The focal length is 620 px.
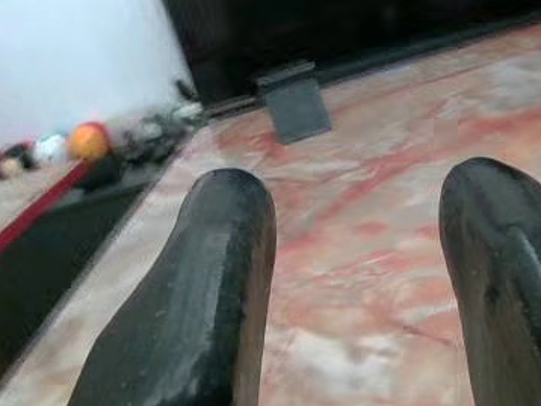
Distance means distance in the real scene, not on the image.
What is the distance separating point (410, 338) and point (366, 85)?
0.577 m

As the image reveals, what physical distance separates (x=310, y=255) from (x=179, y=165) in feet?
1.250

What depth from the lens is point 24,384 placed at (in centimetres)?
39.8

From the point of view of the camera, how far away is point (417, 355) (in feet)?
0.959

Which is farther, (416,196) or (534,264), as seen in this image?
(416,196)

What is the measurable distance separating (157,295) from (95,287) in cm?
45.7

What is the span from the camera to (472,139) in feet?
1.699

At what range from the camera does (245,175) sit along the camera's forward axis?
9.6 centimetres

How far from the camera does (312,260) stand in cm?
41.7

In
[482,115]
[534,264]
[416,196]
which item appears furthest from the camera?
[482,115]

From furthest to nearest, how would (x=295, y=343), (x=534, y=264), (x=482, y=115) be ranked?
(x=482, y=115) > (x=295, y=343) > (x=534, y=264)

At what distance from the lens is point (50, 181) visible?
0.933m

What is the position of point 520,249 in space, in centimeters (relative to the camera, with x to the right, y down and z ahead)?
(3.0, 0.6, 7.2)

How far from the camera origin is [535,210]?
3.06 inches

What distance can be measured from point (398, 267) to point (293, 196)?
0.181m

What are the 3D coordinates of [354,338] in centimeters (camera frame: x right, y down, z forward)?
(4.3, 7.0, 32.1)

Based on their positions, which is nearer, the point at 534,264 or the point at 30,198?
the point at 534,264

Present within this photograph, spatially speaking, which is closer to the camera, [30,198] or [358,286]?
[358,286]

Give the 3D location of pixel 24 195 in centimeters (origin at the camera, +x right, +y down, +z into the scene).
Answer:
(-34.7, -1.2, 90.1)

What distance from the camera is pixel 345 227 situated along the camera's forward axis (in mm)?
447

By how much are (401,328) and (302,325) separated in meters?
0.060

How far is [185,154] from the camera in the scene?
0.815 m
